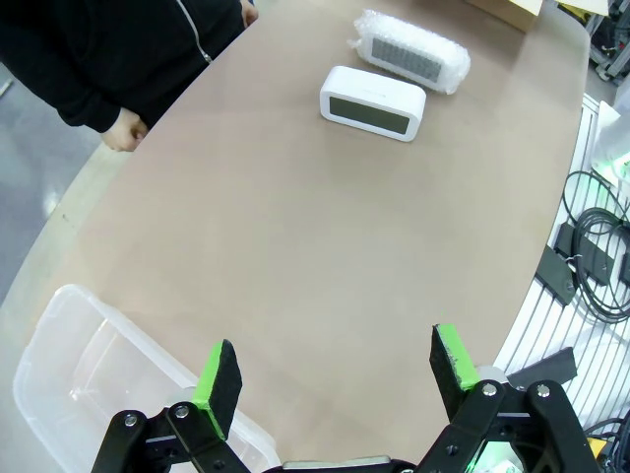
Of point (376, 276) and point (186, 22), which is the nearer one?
point (376, 276)

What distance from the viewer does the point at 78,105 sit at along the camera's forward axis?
19.24 inches

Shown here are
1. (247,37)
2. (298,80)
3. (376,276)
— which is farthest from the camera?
(247,37)

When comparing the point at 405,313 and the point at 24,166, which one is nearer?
the point at 405,313

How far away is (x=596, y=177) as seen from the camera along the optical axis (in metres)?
0.60

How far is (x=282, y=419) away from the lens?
394 millimetres

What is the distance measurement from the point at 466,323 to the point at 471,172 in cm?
20.7

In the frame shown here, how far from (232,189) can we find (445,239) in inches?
11.43

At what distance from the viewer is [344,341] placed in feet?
1.36

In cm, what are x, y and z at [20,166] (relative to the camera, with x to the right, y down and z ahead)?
(-162.9, -41.5, 145.4)

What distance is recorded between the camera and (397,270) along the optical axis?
434 mm

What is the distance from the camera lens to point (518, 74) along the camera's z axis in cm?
50.6

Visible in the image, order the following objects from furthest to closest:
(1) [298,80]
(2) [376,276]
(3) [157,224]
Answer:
1. (1) [298,80]
2. (3) [157,224]
3. (2) [376,276]

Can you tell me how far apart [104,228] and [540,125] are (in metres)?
0.70

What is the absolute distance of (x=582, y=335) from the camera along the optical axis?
522 millimetres

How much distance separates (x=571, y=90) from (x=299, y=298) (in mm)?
607

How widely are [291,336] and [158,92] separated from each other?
481mm

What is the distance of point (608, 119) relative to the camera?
0.62m

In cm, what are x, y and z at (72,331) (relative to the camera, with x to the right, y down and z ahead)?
(-31.4, 11.7, 37.7)

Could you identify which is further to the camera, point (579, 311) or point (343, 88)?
point (579, 311)

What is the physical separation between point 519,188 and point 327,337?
1.116 ft

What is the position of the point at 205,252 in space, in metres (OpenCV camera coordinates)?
(-0.144, 0.015, 0.453)

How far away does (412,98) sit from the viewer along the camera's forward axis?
41.7 centimetres
